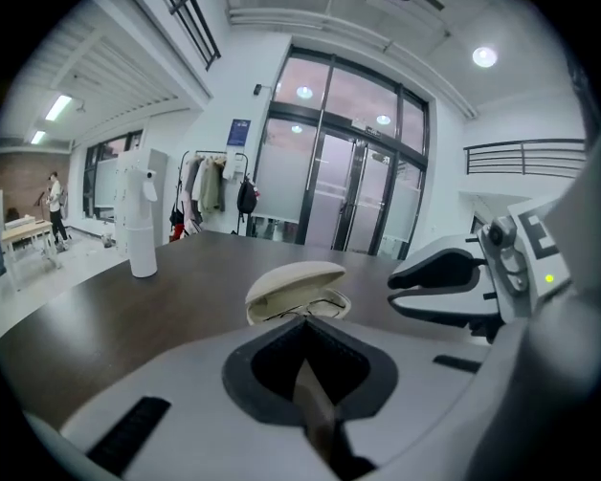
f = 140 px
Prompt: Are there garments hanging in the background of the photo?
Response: Yes, on a rack.

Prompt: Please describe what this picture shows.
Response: A wide-angle view from a robotic gripper shows an open, cream-coloured case on a dark table, with another gripper to the right and a bright, high-ceilinged room with tall glass doors beyond.

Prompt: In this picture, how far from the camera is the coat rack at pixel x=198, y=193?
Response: I'd estimate 153 cm.

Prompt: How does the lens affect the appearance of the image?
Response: The wide-angle lens bends straight lines and leaves the corners dark.

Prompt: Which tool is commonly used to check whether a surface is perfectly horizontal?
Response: A spirit level.

